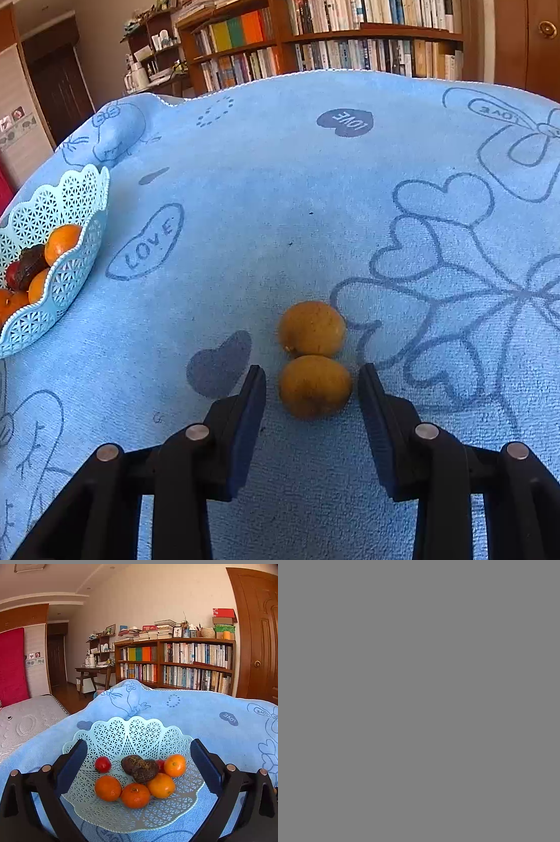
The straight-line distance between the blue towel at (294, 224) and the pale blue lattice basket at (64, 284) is 160 mm.
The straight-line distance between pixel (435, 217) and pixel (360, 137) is 134 mm.
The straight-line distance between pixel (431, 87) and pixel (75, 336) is 473 mm.
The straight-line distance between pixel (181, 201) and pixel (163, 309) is 112 mm.
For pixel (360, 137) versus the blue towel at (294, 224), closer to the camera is the blue towel at (294, 224).
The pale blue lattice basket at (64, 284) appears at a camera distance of 168 mm.
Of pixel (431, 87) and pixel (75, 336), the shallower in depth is pixel (75, 336).
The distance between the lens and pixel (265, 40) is 1220 mm.
